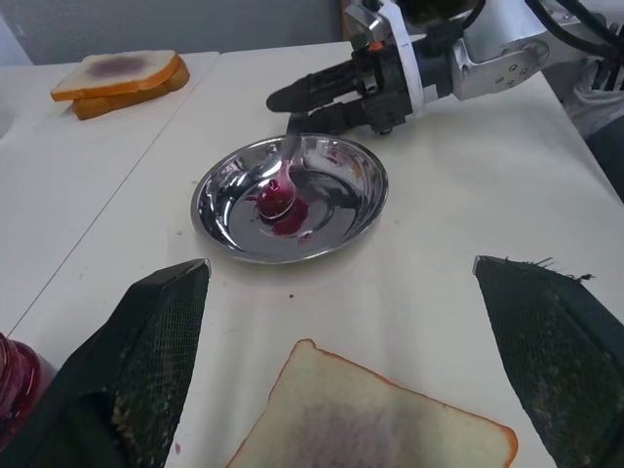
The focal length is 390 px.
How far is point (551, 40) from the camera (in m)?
0.261
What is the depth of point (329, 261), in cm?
25.2
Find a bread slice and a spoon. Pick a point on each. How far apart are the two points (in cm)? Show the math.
Bread slice: at (129, 72), depth ≈ 46.3 cm
Spoon: at (276, 197), depth ≈ 28.2 cm
Difference in the image plane ≈ 25.8 cm
Depth difference = 46.3 − 28.2 = 18.1 cm
Total distance = √(difference in the image plane² + depth difference²) = √(25.8² + 18.1²) = 31.5 cm
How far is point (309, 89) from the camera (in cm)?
30.4
